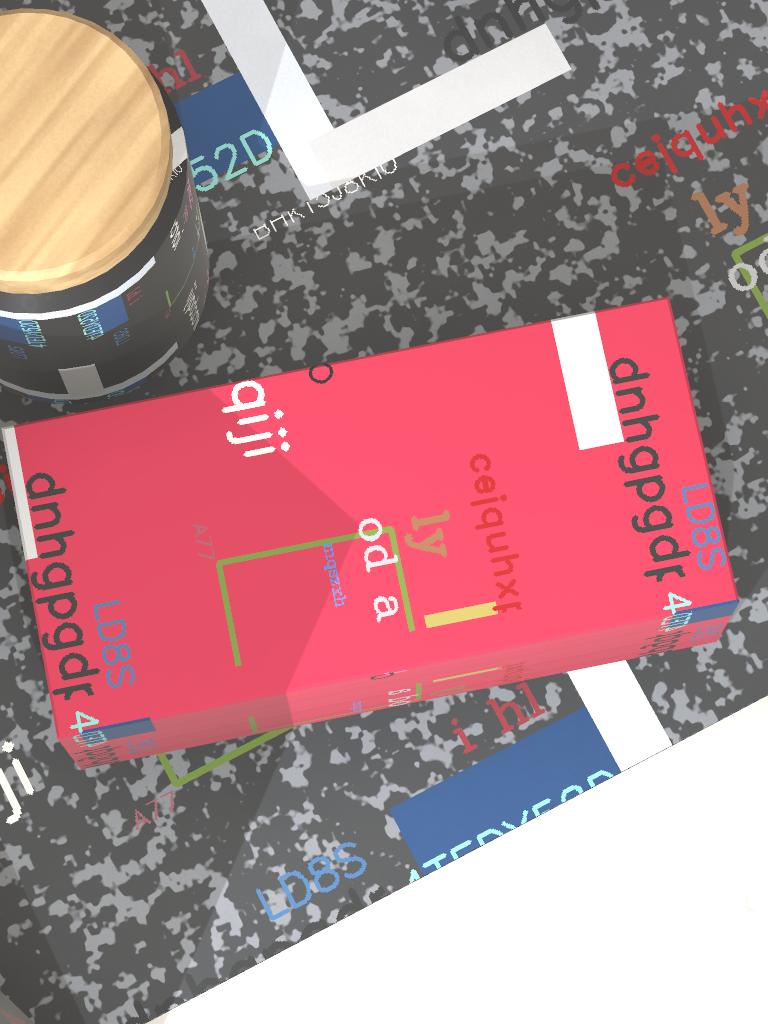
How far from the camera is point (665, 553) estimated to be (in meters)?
0.816

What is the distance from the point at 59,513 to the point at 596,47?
0.732 ft

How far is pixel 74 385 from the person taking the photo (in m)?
0.863

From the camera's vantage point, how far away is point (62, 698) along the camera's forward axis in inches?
31.83

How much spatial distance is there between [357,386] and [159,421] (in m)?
0.054

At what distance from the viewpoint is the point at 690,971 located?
33.70 inches

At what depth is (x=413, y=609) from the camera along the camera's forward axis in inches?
32.01

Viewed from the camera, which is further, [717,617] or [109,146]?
[717,617]

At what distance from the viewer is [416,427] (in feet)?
2.702

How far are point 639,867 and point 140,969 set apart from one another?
14.2cm

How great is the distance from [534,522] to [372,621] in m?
0.051

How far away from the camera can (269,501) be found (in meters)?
0.820

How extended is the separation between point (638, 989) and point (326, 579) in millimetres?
149

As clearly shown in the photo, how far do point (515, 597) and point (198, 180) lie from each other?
17.4 centimetres

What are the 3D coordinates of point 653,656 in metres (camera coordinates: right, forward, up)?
(0.076, 0.873, -0.041)

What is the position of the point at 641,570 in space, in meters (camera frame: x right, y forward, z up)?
(0.068, 0.815, -0.015)

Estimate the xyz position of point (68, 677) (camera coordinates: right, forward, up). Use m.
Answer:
(-0.083, 0.810, -0.043)

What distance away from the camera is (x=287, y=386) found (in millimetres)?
826

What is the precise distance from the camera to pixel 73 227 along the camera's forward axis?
30.54 inches
